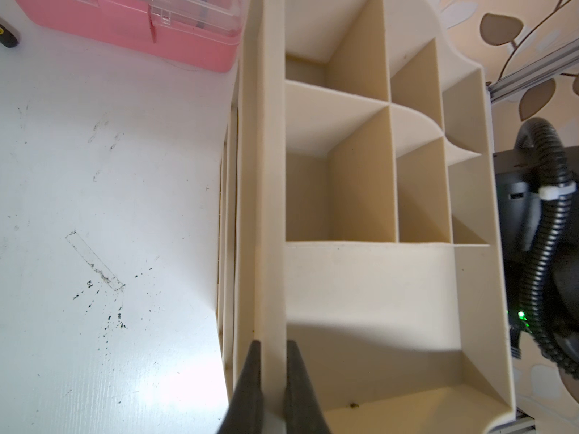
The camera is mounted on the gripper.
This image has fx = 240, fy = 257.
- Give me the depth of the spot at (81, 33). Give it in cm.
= 29.3
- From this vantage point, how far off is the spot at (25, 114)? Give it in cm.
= 26.8
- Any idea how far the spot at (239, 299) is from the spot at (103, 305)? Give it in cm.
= 28.2
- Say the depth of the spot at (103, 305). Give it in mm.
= 280
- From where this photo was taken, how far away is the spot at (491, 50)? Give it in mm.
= 562
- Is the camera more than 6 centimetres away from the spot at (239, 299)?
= yes
